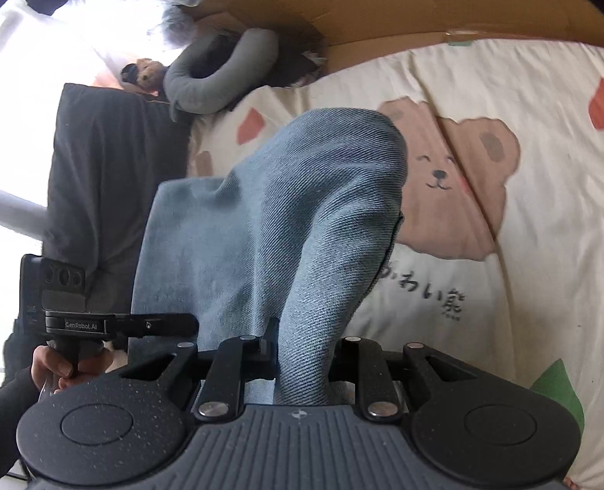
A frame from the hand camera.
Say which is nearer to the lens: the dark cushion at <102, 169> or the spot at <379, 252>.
the spot at <379, 252>
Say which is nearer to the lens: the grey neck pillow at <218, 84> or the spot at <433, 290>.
the spot at <433, 290>
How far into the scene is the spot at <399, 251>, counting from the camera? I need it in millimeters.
272 millimeters
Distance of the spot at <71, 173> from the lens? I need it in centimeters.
53.6 centimeters
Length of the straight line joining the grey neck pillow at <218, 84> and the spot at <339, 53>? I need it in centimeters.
25.2 centimeters
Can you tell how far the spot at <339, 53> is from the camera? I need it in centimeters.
49.0 centimeters
